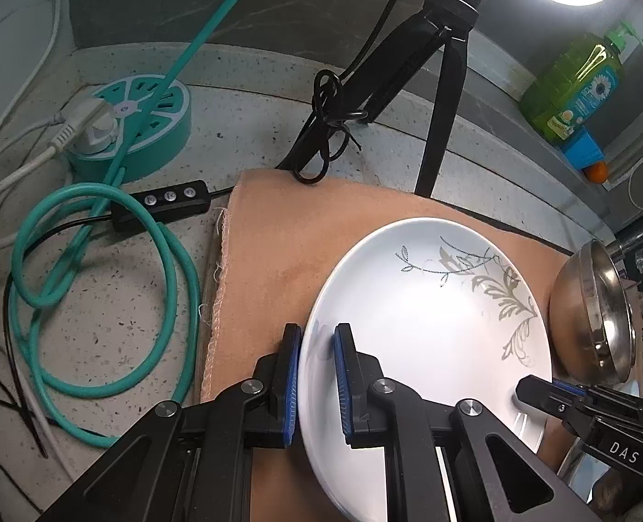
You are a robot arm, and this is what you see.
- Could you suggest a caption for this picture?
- Black gripper jaws reach over a leaf-patterned plate on a tan cloth, beside a coiled teal cable.
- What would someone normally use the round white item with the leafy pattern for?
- Serving or eating food
- Could you estimate how far point [230, 306] is from the camera? No need to be exact.
- Point [230, 306] appears at a camera distance of 5 in.
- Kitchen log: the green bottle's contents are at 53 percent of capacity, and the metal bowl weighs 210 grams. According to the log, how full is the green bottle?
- The log says the green bottle is at 53 percent of capacity.
- From the camera's point of view, which is nearer: the point at [443, 92] or point [406, 25]?
- The nearer to the camera, of the point at [443, 92] and point [406, 25], is point [406, 25].
- Measure point [406, 25] to the white plate at [425, 303], straight line. No need to be exact.
- The distance separating point [406, 25] and the white plate at [425, 303] is roughly 7 in.
- How far apart, point to point, are the tan mat at [273, 252] and the point at [443, 92]? No need to be exact.
- The point at [443, 92] lies at a distance from the tan mat at [273, 252] of about 6 in.
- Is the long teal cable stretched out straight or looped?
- Looped in coils
